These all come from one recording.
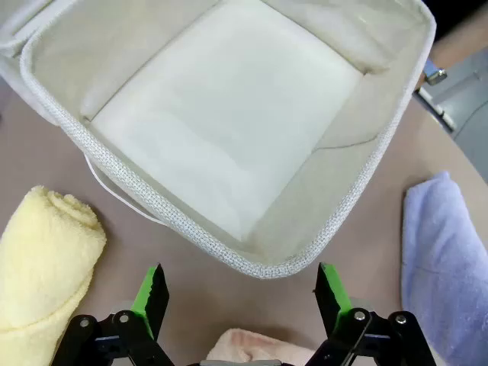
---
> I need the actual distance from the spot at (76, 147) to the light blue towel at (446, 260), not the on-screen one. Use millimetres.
374
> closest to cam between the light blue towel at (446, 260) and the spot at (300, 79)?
light blue towel at (446, 260)
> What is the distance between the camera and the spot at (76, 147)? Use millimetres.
243
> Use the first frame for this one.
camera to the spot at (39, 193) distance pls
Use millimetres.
170
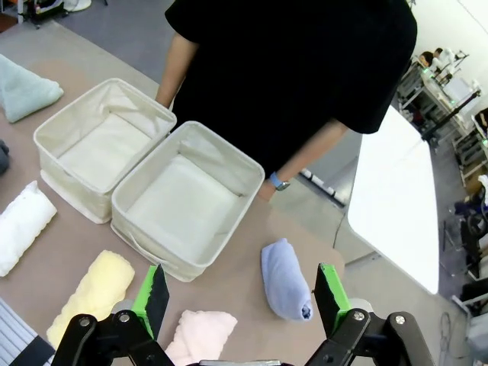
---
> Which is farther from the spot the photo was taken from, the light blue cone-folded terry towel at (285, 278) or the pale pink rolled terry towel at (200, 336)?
light blue cone-folded terry towel
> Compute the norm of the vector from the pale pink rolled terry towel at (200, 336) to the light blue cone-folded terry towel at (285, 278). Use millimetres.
209
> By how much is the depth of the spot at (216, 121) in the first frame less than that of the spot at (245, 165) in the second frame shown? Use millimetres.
374
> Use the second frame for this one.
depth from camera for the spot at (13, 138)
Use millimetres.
528
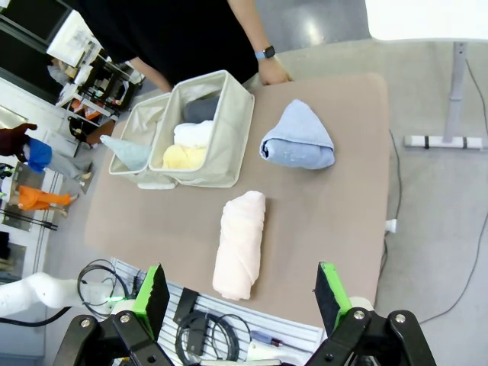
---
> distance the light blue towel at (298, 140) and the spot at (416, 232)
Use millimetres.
1063
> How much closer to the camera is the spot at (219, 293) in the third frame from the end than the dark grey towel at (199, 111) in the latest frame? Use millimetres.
534
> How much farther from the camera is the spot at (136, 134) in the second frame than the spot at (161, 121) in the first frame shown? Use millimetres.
423
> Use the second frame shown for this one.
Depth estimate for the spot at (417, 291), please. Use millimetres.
2272
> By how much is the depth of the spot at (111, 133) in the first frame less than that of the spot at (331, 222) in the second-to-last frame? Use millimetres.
1854
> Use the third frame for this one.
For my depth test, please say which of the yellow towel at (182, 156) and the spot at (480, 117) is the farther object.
spot at (480, 117)
